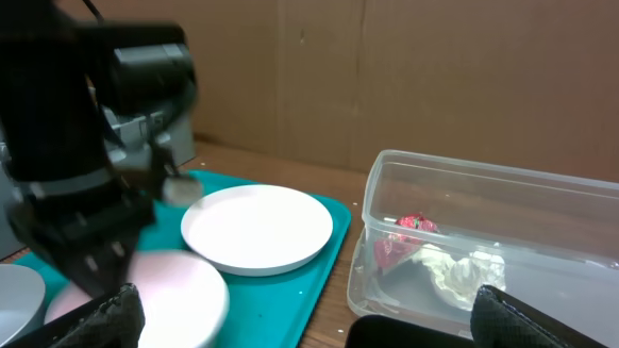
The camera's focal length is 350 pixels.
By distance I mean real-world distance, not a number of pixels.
The distance from the point at (491, 95) to the point at (345, 174) is two hundred sixty-five millimetres.
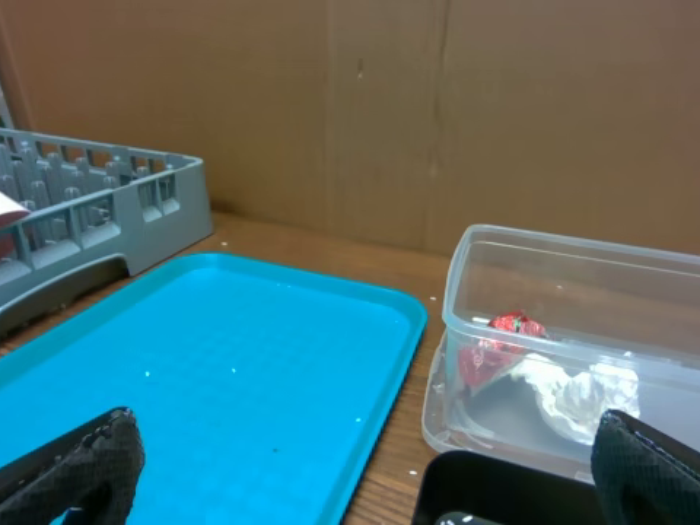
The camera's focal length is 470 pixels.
The distance from the point at (620, 486) to the point at (57, 448) is ninety-six millimetres.
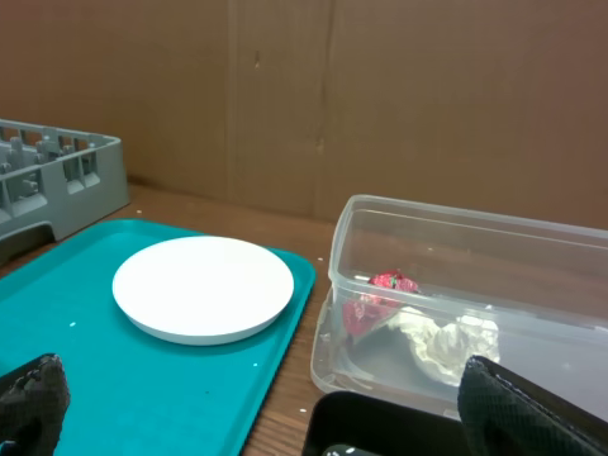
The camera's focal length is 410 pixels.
The distance from the point at (165, 202) to the point at (413, 128) is three hundred ninety-four millimetres.
